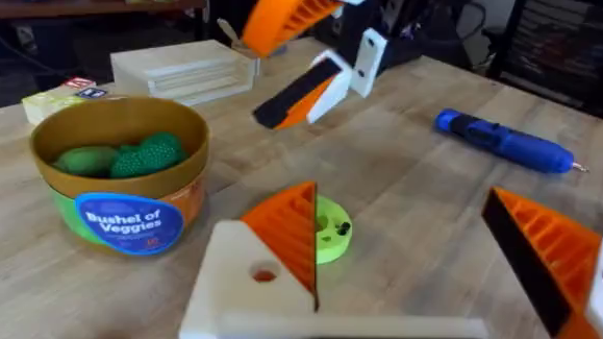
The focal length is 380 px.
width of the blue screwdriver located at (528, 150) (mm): 45
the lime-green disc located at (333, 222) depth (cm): 39.1
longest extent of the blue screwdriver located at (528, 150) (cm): 25.0
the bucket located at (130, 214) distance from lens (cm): 29.7
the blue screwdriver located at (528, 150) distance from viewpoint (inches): 22.4
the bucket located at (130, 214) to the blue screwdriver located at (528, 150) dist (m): 0.544
